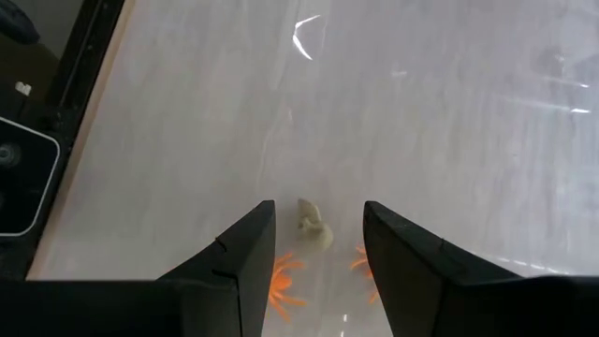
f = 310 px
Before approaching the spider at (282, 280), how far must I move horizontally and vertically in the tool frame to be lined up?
1.8 cm left and 4.3 cm down
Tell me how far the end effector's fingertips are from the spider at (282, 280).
~5.0 cm
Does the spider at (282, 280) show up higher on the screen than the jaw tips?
no
